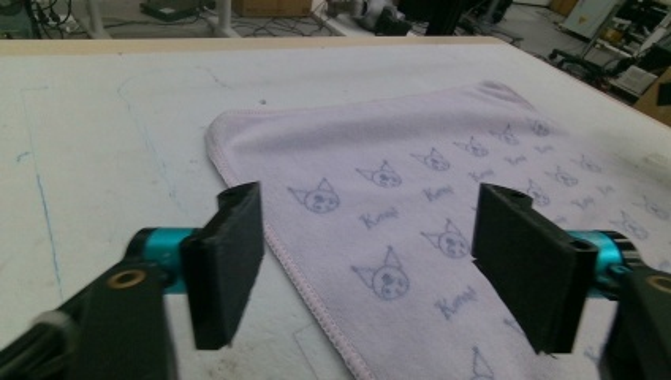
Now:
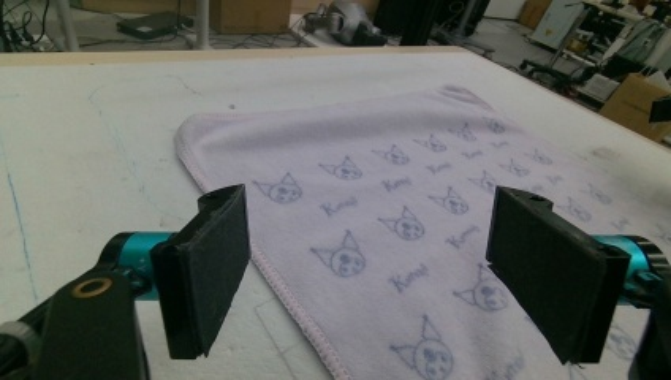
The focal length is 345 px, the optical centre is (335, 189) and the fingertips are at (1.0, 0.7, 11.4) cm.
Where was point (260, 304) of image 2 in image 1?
[299, 330]
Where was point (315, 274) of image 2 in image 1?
[357, 297]
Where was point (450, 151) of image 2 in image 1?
[492, 156]
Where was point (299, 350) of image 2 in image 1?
out of view
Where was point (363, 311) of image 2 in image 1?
[409, 340]
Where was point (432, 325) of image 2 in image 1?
[484, 359]
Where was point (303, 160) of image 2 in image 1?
[339, 164]
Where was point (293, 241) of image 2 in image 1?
[332, 257]
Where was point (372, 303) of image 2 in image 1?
[419, 331]
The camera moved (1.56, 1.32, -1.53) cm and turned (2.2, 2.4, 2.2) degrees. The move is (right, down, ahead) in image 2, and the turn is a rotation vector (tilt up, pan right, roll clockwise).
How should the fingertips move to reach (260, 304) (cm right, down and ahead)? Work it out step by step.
Match in image 1: (299, 330)
Lens distortion: small
Corrected for the turn = (299, 330) rotated by (-2.2, -2.4, -2.2) degrees = (289, 348)
Disparity in y = 348 - 304 = 44 px
Pixels from centre = 348 - 189 = 159 px
Depth = (focal length · move down - pixels from centre · move ahead) / disparity = (345 · 1.32 - 159 · (-1.53)) / 44 = (455.4 - (-243.27)) / 44 = 698.67 / 44 = 15.9 cm
Right of the camera = (x - centre x) · depth / focal length = (260 - 335) · 15.9 / 345 = -3.5 cm
Down from the camera = (y - centre y) · depth / focal length = (304 - 189) · 15.9 / 345 = 5.3 cm
From the fingertips = (right, down, depth) - fingertips = (-3.5, 5.3, 15.9) - (1.0, 0.7, 11.4) = (-4.5, 4.6, 4.5) cm
Between the fingers? no
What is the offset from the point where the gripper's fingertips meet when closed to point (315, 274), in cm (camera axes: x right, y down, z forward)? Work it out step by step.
Match in image 1: (357, 297)
Lens distortion: small
Corrected for the turn = (357, 297) rotated by (-2.2, -2.4, -2.2) degrees = (347, 311)
Disparity in y = 311 - 274 = 37 px
Pixels from centre = 311 - 189 = 122 px
Depth = (focal length · move down - pixels from centre · move ahead) / disparity = (345 · 1.32 - 122 · (-1.53)) / 37 = (455.4 - (-186.66)) / 37 = 642.06 / 37 = 17.4 cm
Right of the camera = (x - centre x) · depth / focal length = (315 - 335) · 17.4 / 345 = -1.0 cm
Down from the camera = (y - centre y) · depth / focal length = (274 - 189) · 17.4 / 345 = 4.3 cm
From the fingertips = (right, down, depth) - fingertips = (-1.0, 4.3, 17.4) - (1.0, 0.7, 11.4) = (-2.0, 3.6, 6.0) cm
Between the fingers? no
